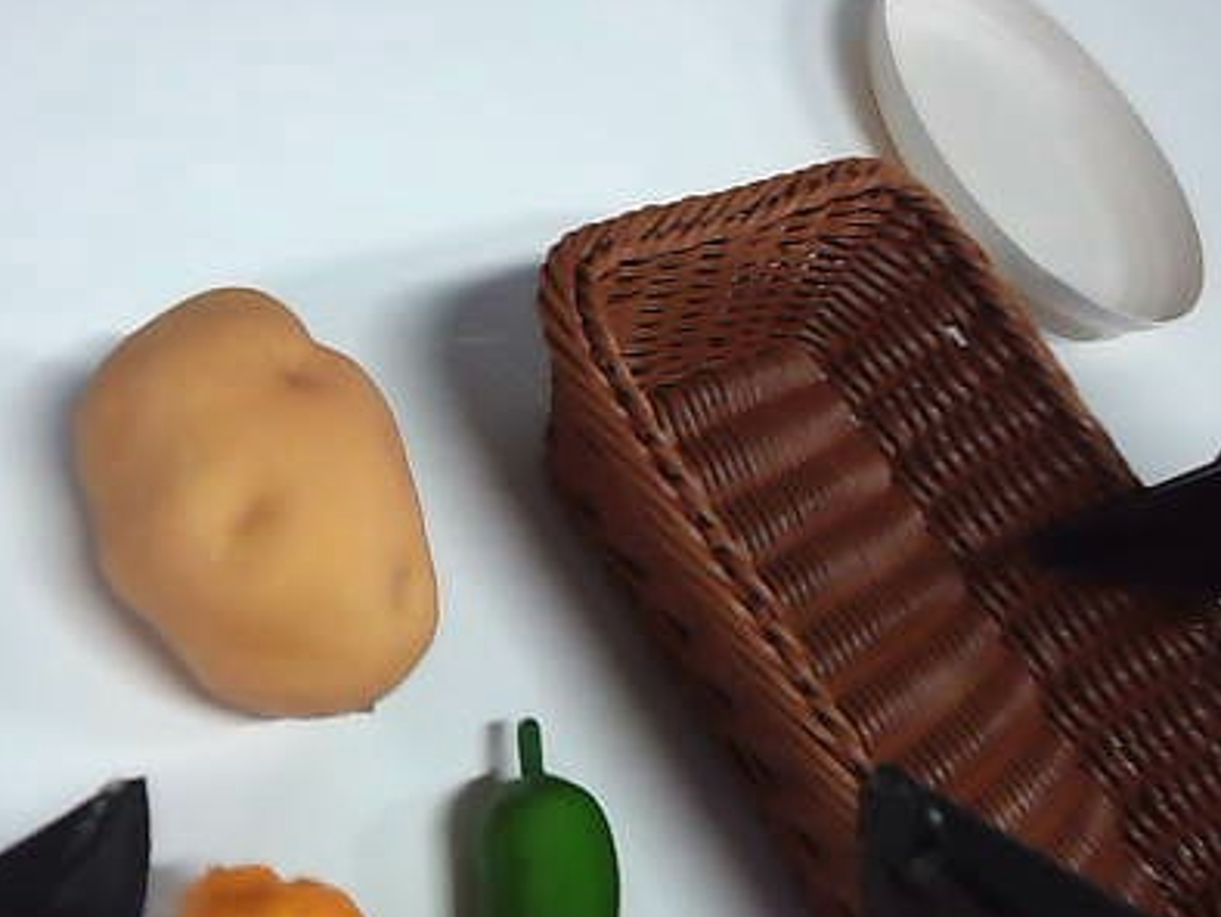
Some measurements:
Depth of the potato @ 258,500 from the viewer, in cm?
approximately 26.9 cm
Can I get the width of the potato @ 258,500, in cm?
approximately 6.7 cm
